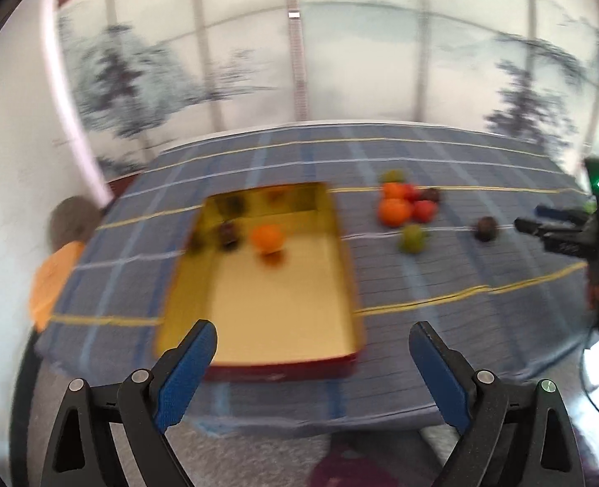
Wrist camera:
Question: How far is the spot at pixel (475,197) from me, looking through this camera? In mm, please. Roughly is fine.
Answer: ~365 millimeters

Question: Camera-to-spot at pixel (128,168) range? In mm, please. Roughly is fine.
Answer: ~1316 millimeters

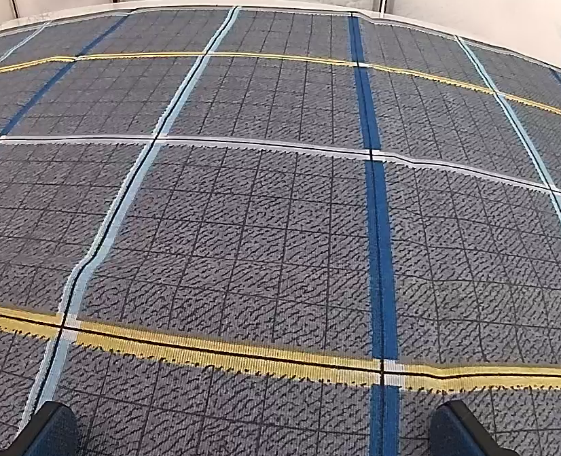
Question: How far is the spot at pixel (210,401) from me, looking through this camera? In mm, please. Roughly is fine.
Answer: ~109 millimeters

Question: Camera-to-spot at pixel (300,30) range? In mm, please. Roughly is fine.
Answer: ~309 millimeters

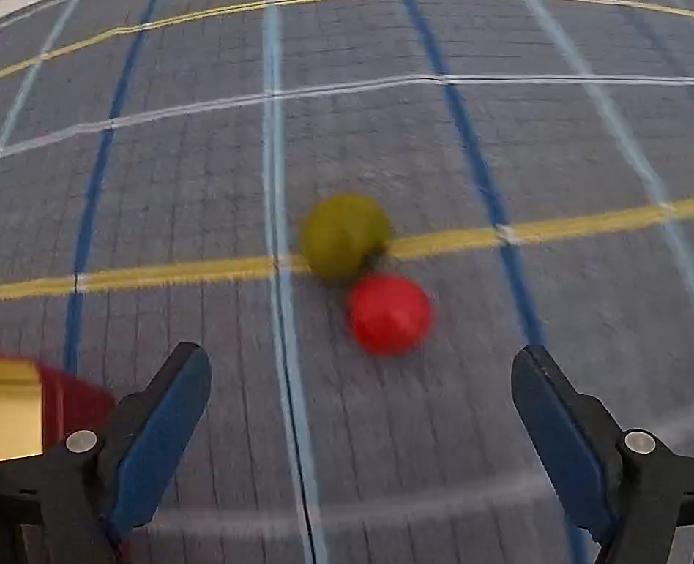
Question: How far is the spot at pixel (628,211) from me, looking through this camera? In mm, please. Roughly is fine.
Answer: ~203 millimeters

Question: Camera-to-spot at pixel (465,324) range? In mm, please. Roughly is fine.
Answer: ~184 millimeters

